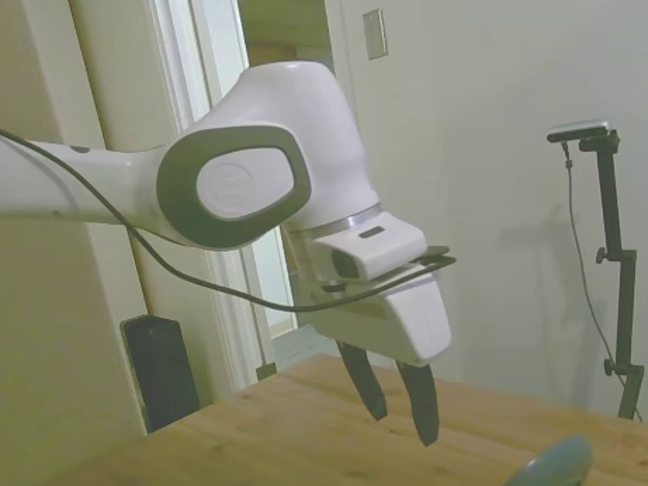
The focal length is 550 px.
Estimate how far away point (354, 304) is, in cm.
49.6
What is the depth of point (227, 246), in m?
0.414
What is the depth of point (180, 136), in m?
0.395
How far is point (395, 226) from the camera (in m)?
0.458
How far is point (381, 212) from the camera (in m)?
0.482
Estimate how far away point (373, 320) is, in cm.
47.5
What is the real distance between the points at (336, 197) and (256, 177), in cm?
7.3
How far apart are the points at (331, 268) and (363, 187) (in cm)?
7.5
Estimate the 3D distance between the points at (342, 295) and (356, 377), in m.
0.107
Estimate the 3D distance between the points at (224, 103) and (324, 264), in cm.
14.5
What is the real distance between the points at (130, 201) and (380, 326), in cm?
24.0
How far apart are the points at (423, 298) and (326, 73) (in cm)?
19.9
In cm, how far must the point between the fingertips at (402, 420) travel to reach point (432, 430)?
4.7
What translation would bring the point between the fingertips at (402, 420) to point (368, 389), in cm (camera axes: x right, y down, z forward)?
-3.5, -2.7, 2.2
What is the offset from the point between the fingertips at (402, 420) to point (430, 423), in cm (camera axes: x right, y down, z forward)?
2.6, -0.7, -4.2
